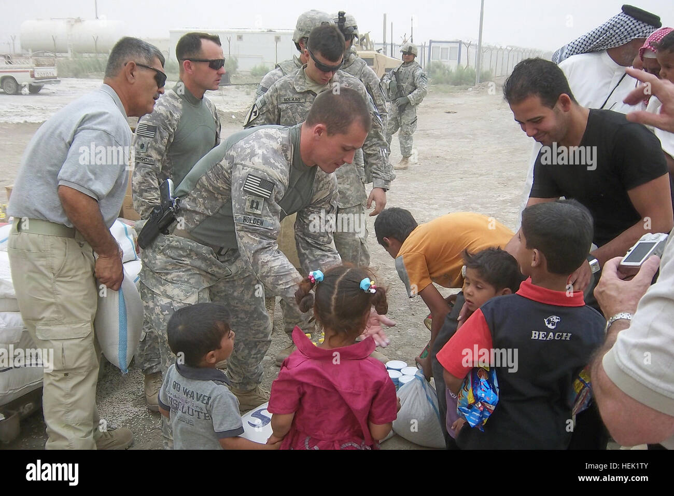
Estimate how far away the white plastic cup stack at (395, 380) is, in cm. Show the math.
Edge pixels: (388, 369), (397, 389)
True span ≈ 14.3 cm
Span in pixels = √((397 − 388)² + (389 − 369)²) = 22 px
Focal length ≈ 540 px
Depth = focal length × true span / span in pixels = 540 × 14.3 / 22 = 351.0 cm
